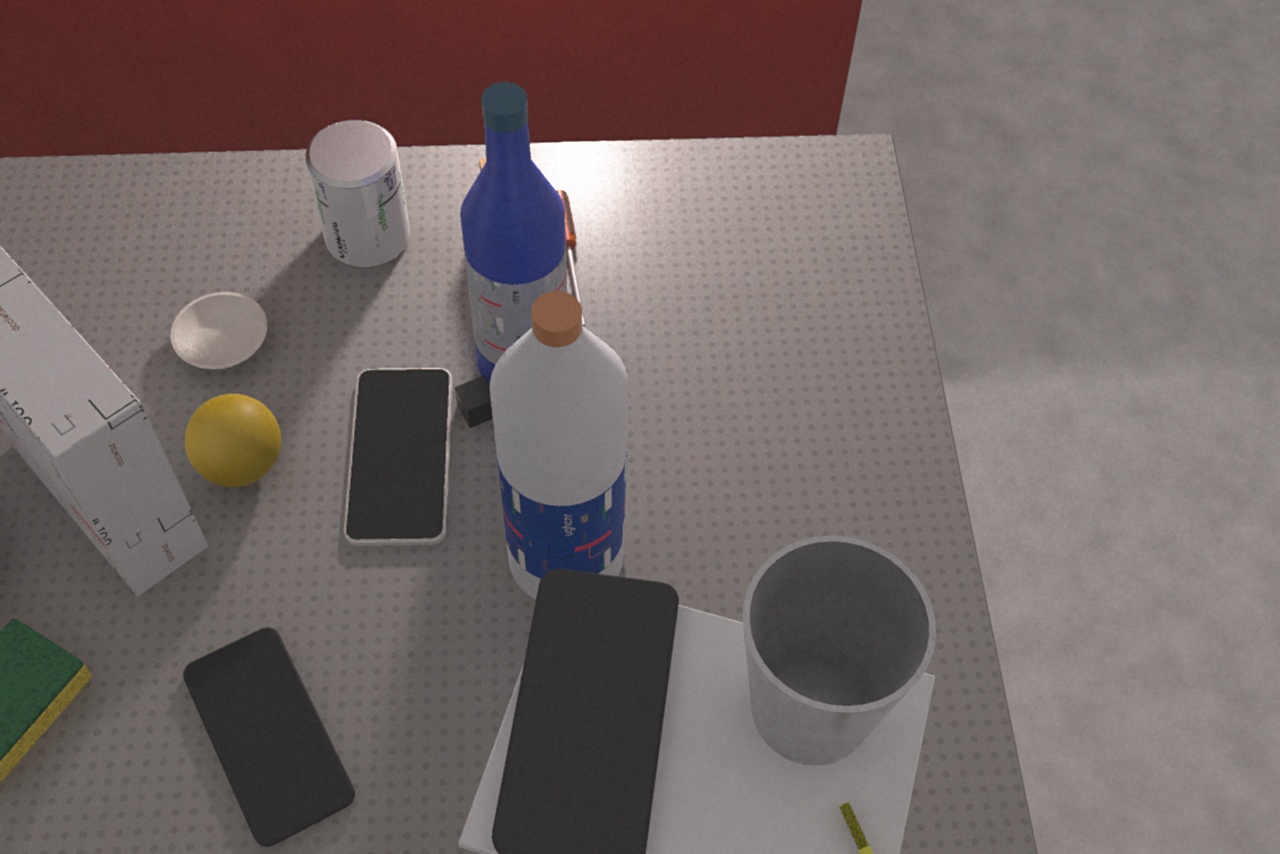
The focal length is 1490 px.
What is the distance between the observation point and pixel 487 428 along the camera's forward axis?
120.0cm

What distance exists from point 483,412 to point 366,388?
0.100 m

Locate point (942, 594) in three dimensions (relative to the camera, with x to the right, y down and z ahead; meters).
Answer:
(0.230, 0.127, 1.130)

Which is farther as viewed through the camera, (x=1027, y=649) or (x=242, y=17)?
(x=1027, y=649)

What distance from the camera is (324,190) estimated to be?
1.203 m

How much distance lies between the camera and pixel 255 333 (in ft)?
4.053

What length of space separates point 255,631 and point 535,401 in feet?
1.083

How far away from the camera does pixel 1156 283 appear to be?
229.1 centimetres

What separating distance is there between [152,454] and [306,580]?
6.62 inches

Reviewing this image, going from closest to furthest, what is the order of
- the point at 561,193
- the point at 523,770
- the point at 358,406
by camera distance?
1. the point at 523,770
2. the point at 358,406
3. the point at 561,193

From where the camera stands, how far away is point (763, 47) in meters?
1.589

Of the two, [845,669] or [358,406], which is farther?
[358,406]

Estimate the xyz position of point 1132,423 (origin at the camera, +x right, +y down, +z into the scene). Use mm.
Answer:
(712, -5, 2152)

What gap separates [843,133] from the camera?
2.442 meters

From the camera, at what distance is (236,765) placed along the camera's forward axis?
1037 millimetres

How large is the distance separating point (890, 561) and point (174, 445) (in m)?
0.703

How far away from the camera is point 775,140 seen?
1375 mm
